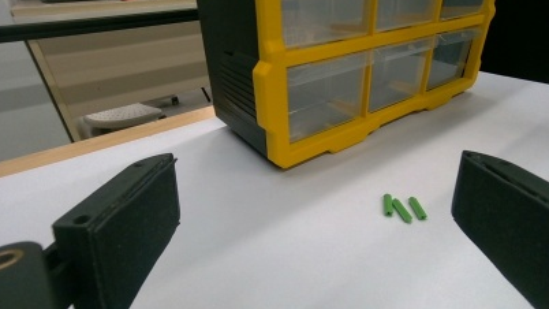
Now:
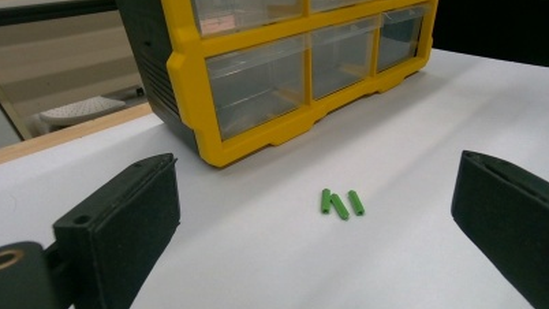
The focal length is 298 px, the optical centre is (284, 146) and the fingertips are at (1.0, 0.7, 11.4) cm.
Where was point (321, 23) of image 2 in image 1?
[383, 42]
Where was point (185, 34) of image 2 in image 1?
[273, 46]
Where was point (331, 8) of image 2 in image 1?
[391, 29]
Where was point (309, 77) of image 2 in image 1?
[367, 90]
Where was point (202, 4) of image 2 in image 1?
[285, 20]
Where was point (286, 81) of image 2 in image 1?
[339, 94]
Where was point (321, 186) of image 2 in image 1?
[382, 191]
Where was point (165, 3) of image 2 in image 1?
[260, 17]
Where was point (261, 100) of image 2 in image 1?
[316, 111]
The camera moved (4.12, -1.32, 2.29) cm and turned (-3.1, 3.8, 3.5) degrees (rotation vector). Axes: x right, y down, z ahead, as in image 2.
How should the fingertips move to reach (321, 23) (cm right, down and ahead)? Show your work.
Match in image 1: (383, 42)
Lens distortion: small
Corrected for the turn = (383, 42) rotated by (3.1, -3.8, -3.5) degrees = (356, 20)
Shift in x = 356 - 321 = 35 px
Pixels from centre = 356 - 284 = 72 px
Depth = (focal length * move right - pixels from centre * move ahead) / shift = (298 * 4.12 - 72 * 2.29) / 35 = (1227.76 - 164.88) / 35 = 1062.88 / 35 = 30.4 cm
Right of the camera = (x - centre x) * depth / focal length = (321 - 284) * 30.4 / 298 = 3.8 cm
Down from the camera = (y - centre y) * depth / focal length = (23 - 146) * 30.4 / 298 = -12.5 cm
From the fingertips = (right, down, depth) - fingertips = (3.8, -12.5, 30.4) - (1.0, 0.7, 11.4) = (2.8, -13.2, 19.0) cm
Would the fingertips close on that exact spot? no
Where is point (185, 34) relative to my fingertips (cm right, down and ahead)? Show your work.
Match in image 1: (273, 46)
Lens distortion: small
Corrected for the turn = (273, 46) rotated by (3.1, -3.8, -3.5) degrees = (246, 29)
Shift in x = 246 - 185 = 61 px
Pixels from centre = 246 - 284 = -38 px
Depth = (focal length * move right - pixels from centre * move ahead) / shift = (298 * 4.12 - (-38) * 2.29) / 61 = (1227.76 - (-87.02)) / 61 = 1314.78 / 61 = 21.6 cm
Right of the camera = (x - centre x) * depth / focal length = (185 - 284) * 21.6 / 298 = -7.2 cm
Down from the camera = (y - centre y) * depth / focal length = (34 - 146) * 21.6 / 298 = -8.1 cm
From the fingertips = (right, down, depth) - fingertips = (-7.2, -8.1, 21.6) - (1.0, 0.7, 11.4) = (-8.2, -8.8, 10.2) cm
Would the fingertips close on that exact spot? no
